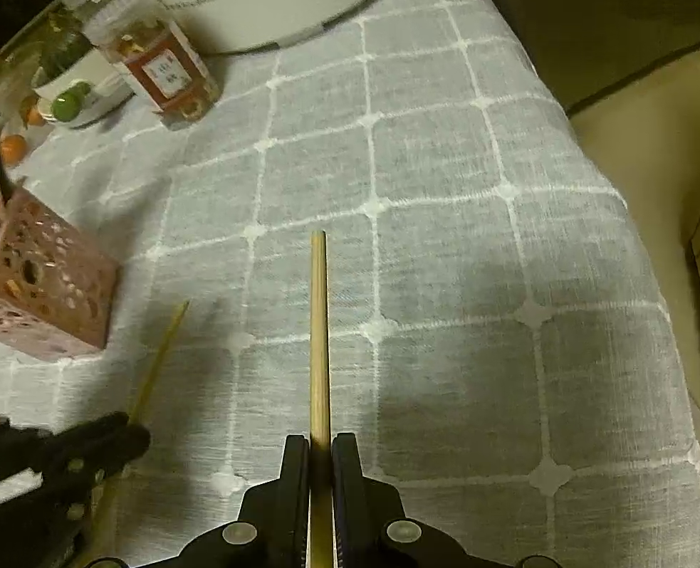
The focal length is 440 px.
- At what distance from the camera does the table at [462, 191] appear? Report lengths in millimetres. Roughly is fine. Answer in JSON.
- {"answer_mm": 220}
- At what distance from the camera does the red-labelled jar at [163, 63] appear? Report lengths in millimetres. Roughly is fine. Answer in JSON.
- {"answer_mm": 271}
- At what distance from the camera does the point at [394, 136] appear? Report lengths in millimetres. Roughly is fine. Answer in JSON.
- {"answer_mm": 251}
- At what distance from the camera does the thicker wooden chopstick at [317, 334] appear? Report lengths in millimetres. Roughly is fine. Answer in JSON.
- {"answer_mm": 138}
